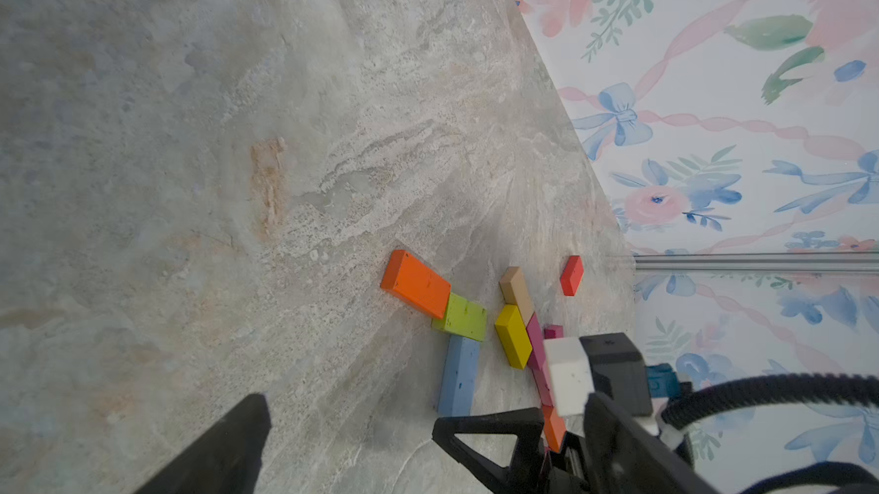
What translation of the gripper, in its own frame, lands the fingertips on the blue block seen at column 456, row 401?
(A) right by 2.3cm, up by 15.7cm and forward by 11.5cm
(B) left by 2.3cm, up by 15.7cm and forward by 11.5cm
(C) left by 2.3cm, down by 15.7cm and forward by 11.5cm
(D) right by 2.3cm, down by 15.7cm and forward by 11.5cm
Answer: D
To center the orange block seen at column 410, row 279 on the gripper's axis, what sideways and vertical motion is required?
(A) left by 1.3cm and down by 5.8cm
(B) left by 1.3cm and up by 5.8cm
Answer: A
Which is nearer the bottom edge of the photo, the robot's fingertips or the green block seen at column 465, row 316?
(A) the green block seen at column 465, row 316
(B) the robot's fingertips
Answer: B
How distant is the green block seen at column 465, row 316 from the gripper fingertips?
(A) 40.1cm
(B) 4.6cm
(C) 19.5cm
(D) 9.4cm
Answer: C
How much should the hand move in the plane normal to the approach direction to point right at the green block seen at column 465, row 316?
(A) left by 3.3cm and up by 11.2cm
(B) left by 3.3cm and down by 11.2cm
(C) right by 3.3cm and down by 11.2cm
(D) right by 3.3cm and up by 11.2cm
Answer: C
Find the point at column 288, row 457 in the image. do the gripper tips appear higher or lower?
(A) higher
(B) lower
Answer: A
